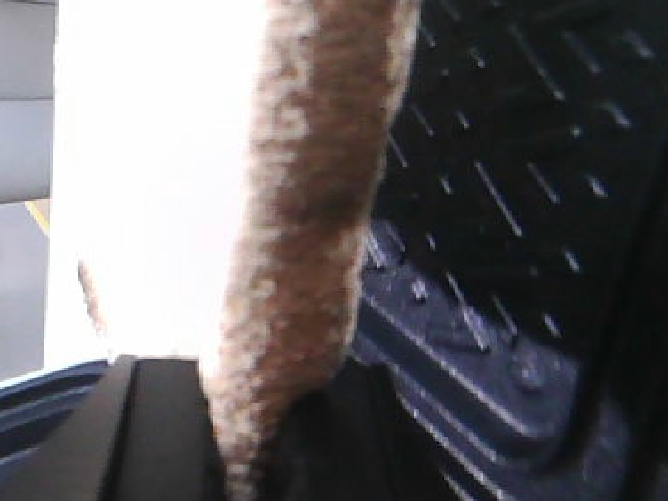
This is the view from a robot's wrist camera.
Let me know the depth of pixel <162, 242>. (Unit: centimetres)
17 centimetres
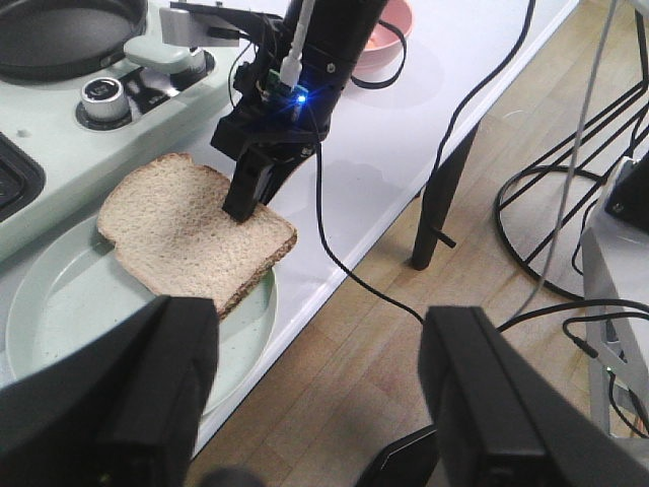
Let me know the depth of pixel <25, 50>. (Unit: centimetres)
45 centimetres
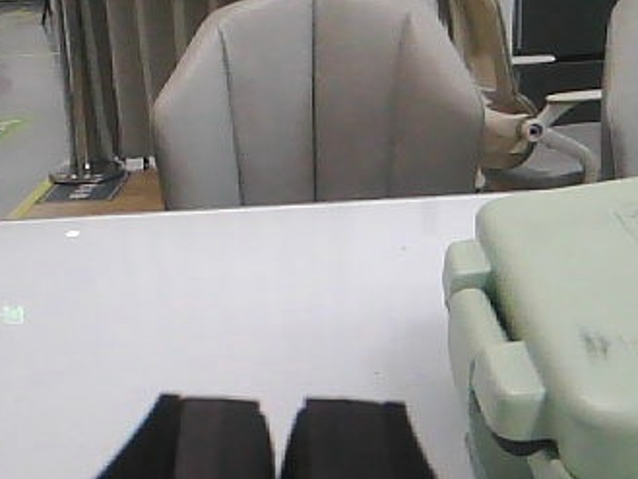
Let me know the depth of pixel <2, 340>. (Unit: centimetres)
67 centimetres
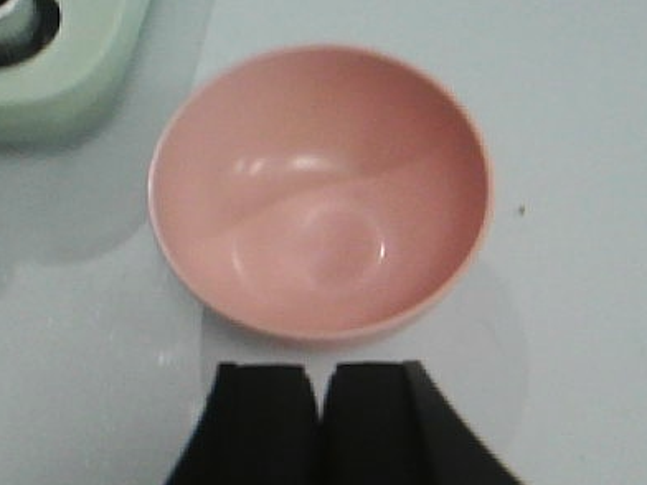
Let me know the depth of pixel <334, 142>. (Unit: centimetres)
36 centimetres
